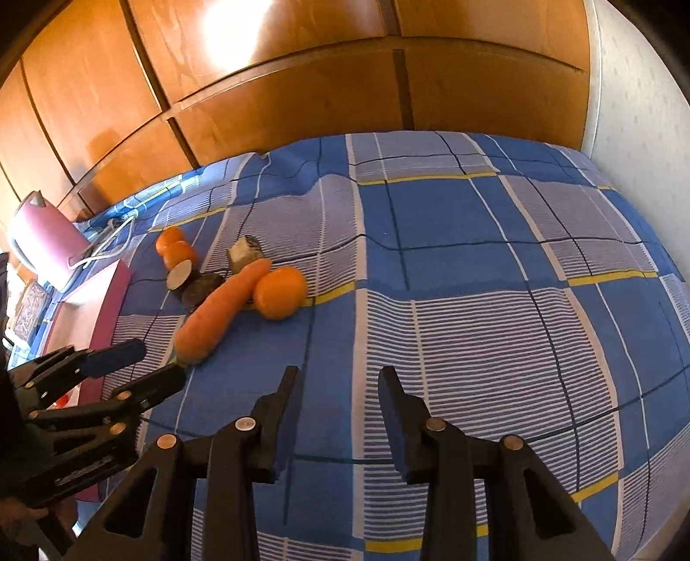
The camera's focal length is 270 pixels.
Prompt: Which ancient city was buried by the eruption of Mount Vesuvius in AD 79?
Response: The Roman city of Pompeii was buried by that eruption.

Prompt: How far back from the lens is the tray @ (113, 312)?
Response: 22.8 cm

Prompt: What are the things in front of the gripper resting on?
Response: A checked cloth

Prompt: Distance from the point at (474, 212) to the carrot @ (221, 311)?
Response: 23.6 cm

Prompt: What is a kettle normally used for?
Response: A kettle is normally used for boiling water.

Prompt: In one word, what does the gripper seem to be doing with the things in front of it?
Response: Sorting

